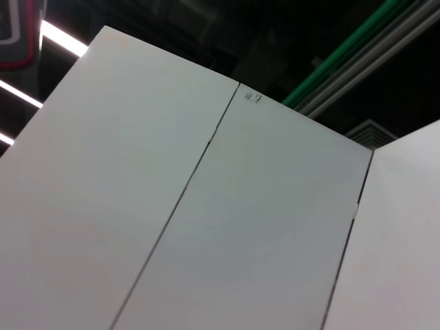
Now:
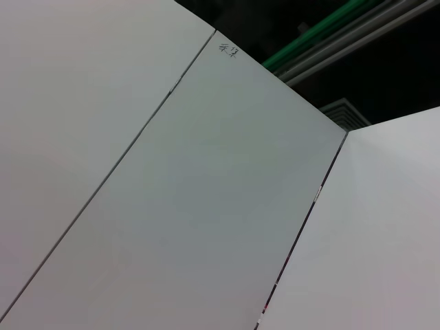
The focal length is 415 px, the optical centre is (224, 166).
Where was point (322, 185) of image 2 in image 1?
[358, 203]
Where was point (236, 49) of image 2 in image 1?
[260, 96]
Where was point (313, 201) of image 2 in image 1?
[353, 218]
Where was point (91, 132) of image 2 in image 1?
[149, 187]
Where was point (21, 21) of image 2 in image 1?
[80, 106]
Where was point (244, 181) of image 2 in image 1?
[286, 209]
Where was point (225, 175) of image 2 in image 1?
[268, 206]
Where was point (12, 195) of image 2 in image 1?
[93, 250]
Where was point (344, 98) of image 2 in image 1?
[369, 119]
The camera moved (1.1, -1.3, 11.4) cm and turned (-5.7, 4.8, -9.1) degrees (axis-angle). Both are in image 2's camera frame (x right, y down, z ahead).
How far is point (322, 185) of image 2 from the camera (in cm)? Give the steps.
In image 1: (358, 203)
Lens distortion: small
With the camera's turn undone = (358, 203) rotated by (5.7, -4.8, 9.1) degrees = (316, 179)
Shift in x = 316 − 322 = -6 px, too small to triangulate
Depth by eye ≈ 95.9 cm
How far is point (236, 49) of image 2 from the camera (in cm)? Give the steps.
In image 1: (260, 96)
Lens distortion: small
With the camera's turn undone = (260, 96) rotated by (5.7, -4.8, 9.1) degrees = (240, 57)
Shift in y = 57 − 49 = 8 px, too small to triangulate
Depth by eye ≈ 95.9 cm
